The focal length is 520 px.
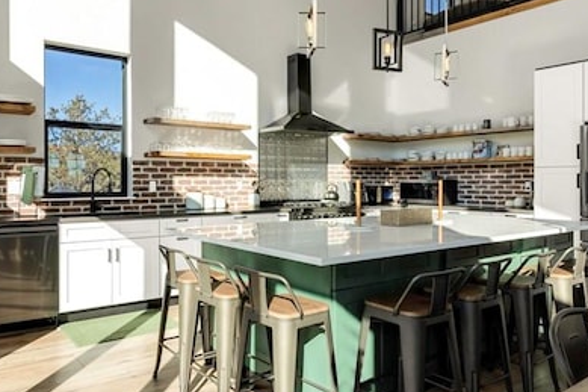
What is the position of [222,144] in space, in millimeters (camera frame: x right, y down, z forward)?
(-830, -595, 5925)

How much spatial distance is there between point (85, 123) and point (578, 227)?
4268mm

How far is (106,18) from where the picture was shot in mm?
5002

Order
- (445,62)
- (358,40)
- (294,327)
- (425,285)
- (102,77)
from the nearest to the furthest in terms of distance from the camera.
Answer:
(294,327), (425,285), (445,62), (102,77), (358,40)

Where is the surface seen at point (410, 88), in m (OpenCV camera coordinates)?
(1.64, -1.54, 7.59)

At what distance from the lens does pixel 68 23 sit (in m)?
4.76

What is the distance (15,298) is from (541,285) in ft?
12.0

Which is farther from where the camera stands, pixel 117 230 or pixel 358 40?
pixel 358 40

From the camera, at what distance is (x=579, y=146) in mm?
5097

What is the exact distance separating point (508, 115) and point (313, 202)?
2.55 meters

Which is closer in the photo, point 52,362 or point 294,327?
point 294,327

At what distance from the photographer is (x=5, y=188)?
14.4ft

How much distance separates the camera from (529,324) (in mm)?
2895

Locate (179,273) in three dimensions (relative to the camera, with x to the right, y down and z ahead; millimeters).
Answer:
(-679, 451, 3015)

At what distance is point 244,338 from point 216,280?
1.35 ft

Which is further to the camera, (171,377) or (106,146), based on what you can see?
(106,146)

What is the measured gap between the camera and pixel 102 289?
4.47m

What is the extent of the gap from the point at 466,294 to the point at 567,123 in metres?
3.24

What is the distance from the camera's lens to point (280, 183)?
254 inches

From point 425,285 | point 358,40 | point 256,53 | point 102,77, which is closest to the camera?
point 425,285

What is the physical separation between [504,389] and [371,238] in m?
1.21

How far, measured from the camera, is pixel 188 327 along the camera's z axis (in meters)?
2.80

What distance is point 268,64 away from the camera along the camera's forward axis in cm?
631
